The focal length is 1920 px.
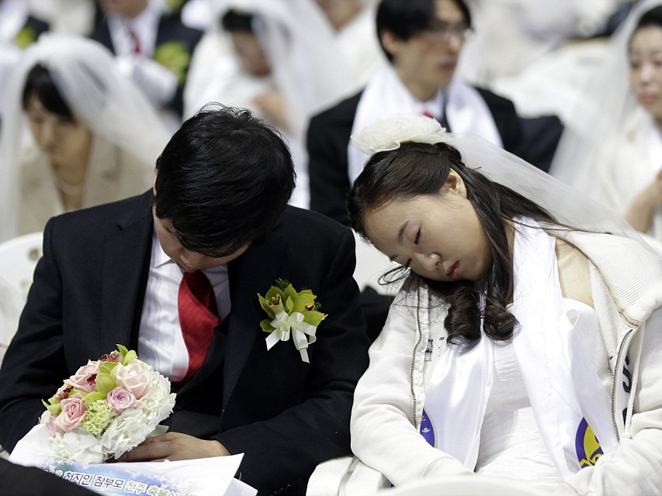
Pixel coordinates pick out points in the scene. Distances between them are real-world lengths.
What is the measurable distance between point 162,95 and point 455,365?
7015mm

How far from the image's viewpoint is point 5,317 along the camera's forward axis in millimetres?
6132

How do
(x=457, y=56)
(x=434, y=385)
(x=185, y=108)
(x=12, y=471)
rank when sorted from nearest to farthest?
(x=12, y=471), (x=434, y=385), (x=457, y=56), (x=185, y=108)

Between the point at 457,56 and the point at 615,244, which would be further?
the point at 457,56

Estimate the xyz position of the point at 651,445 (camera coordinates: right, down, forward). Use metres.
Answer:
(0.74, 0.45, 4.40)

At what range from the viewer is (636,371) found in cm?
461

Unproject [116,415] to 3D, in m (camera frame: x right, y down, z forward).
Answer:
(-0.48, 0.37, 4.28)

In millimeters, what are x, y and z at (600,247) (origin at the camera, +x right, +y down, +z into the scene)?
(698, -1, 4964)

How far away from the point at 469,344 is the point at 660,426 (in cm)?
72

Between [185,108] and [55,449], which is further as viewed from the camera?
[185,108]

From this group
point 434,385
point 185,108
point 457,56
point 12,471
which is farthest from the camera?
point 185,108

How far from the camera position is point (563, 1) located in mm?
12256

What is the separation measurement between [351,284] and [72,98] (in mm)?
3559

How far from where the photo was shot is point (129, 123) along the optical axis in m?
8.91

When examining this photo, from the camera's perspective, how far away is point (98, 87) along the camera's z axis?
29.0ft

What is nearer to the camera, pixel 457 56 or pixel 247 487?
pixel 247 487

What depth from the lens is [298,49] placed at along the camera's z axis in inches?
433

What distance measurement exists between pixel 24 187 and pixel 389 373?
4204 millimetres

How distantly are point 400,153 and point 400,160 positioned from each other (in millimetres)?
47

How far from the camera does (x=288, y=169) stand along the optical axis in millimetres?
4595

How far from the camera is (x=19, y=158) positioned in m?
8.80

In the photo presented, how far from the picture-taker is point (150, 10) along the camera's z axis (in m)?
12.8

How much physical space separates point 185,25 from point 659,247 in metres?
7.25
